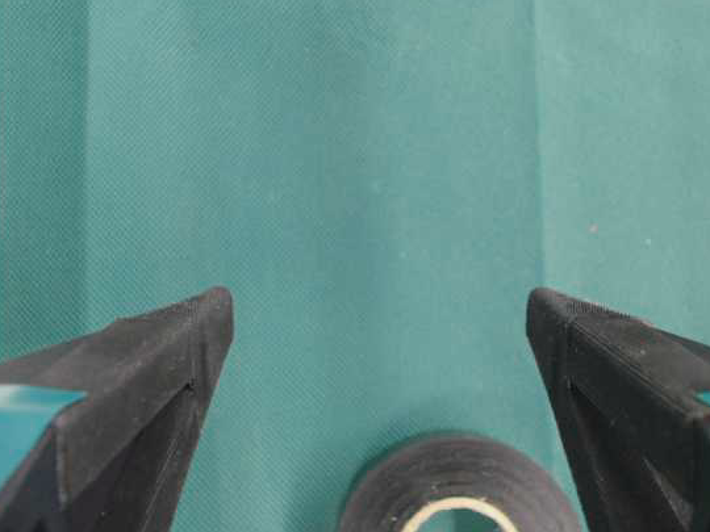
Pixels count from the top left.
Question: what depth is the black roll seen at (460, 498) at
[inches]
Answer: around 9.0 inches

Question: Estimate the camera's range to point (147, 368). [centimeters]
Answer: around 11.7 centimeters

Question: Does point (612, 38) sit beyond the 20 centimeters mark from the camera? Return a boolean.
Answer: true

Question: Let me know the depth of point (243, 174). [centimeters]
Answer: around 25.4 centimeters

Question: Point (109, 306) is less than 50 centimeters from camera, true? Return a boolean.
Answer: true

